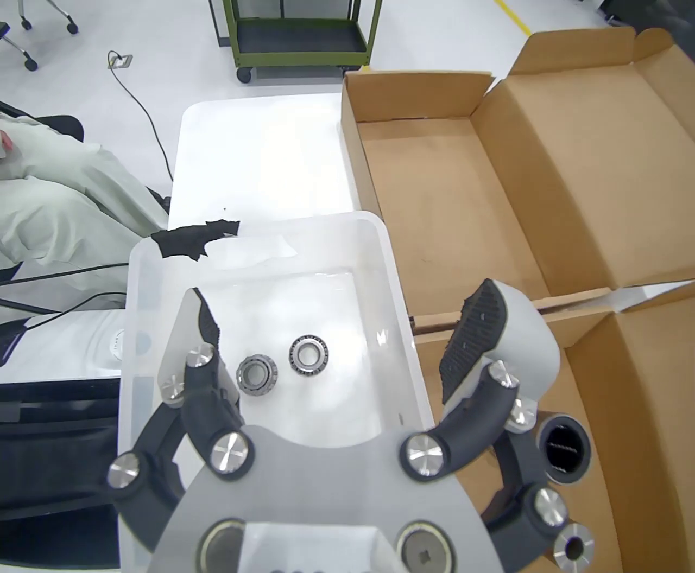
1. Which lies at a shorter distance from the camera: the bearing located at 256,376 or pixel 129,423?
Pixel 129,423.
2. Which lies at a shorter distance from the camera: pixel 213,198 or pixel 75,93?
Pixel 213,198.
3. Which lies at a shorter distance from the camera: pixel 521,101 or pixel 289,56?
Pixel 521,101.
4. Where along the depth axis is pixel 558,134, counting from the camera?
Around 29 cm.
5. please estimate depth for pixel 557,202
Around 28 cm.
